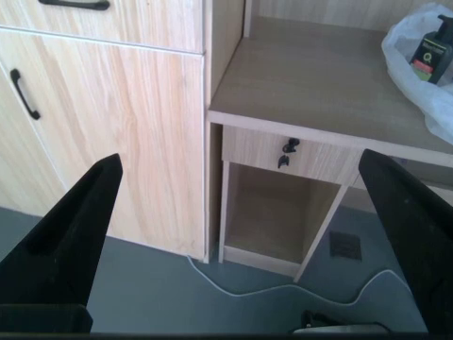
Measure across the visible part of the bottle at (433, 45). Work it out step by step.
True size ≈ 6.6 cm
Edges: (422, 38), (452, 57)
Size in the image = √((452 − 422)² + (57 − 38)²) = 36 px
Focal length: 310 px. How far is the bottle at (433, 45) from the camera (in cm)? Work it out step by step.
Depth = focal length × true size / size in the image = 310 × 6.6 / 36 = 56.8 cm
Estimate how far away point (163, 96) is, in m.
0.600
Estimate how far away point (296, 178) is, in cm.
119.9
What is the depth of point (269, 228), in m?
1.079
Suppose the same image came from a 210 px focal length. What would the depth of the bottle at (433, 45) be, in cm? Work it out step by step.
Depth = focal length × true size / size in the image = 210 × 6.6 / 36 = 38.5 cm
